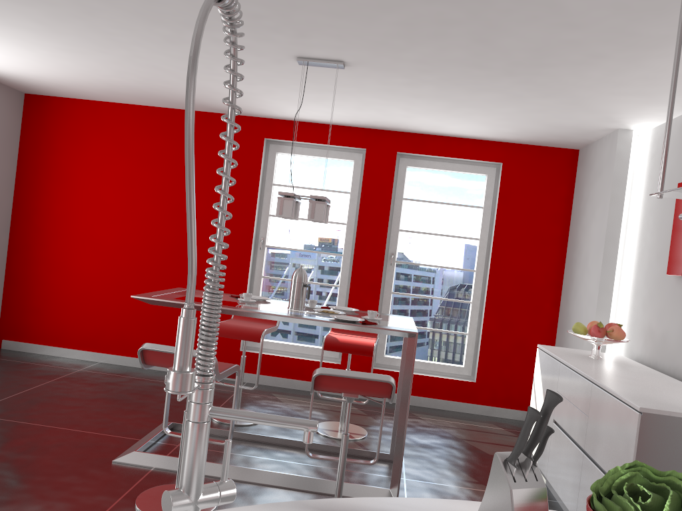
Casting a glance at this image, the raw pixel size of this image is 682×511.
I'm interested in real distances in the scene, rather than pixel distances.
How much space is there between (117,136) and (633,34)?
15.6 feet

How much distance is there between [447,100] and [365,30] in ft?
4.46

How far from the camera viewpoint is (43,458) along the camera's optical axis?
11.3ft

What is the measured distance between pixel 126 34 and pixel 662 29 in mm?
3024

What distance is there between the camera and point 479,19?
9.34ft

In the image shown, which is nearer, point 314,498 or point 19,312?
point 314,498

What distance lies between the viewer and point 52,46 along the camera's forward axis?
4.17 metres

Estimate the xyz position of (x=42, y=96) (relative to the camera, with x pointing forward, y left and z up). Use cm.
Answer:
(596, 301, 161)

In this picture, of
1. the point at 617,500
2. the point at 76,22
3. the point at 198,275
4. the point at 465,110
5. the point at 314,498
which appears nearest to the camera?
the point at 617,500

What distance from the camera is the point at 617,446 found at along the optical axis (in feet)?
9.23

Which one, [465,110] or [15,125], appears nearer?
[465,110]

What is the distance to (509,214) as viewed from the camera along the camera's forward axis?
559cm

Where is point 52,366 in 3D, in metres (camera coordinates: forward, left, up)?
(5.52, 2.70, -1.04)

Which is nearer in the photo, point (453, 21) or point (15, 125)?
point (453, 21)

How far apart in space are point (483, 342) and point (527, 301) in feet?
1.85

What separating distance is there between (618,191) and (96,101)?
16.1 ft

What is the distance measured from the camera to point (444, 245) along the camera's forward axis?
227 inches

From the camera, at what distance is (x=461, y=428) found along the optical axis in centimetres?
509

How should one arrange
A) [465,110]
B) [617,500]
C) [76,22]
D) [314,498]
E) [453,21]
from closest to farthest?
[617,500]
[453,21]
[314,498]
[76,22]
[465,110]

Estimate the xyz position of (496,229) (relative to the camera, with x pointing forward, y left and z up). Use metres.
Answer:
(5.60, -1.48, 0.24)

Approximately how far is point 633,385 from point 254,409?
2945 mm

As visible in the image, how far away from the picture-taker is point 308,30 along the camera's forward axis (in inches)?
129

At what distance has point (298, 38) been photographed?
3.41 m
